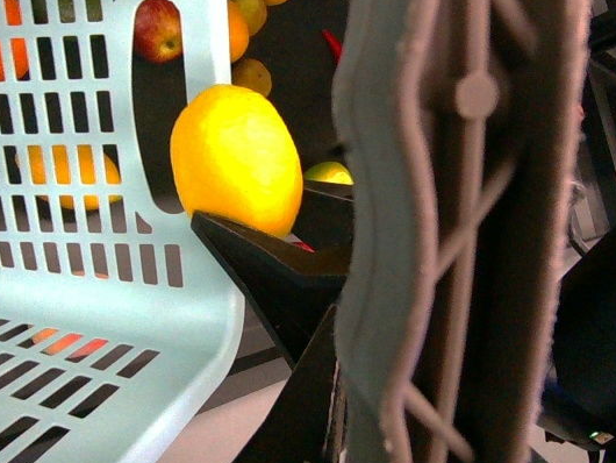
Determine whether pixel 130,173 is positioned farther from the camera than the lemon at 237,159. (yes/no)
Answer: yes
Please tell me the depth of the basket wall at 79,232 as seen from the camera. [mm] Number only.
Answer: 246
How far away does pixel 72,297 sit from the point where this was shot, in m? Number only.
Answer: 0.259
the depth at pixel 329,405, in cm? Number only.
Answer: 6.9
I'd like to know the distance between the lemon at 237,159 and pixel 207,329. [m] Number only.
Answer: 0.111
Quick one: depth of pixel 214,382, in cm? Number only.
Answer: 21.9
